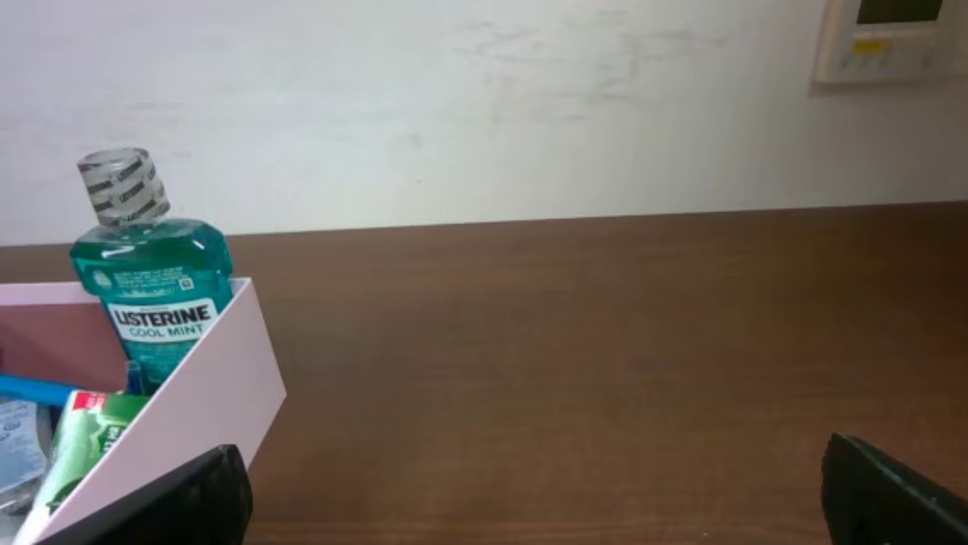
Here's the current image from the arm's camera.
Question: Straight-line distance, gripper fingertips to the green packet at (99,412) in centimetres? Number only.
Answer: 27.7

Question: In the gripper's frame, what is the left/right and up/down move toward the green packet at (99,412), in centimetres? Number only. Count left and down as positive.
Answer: 20.9, 10.8

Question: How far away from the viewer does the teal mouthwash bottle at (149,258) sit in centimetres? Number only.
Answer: 28.5

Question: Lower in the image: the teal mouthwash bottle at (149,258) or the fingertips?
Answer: the fingertips

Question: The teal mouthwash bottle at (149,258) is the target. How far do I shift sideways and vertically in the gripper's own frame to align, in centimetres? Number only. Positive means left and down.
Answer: 19.1, 4.1

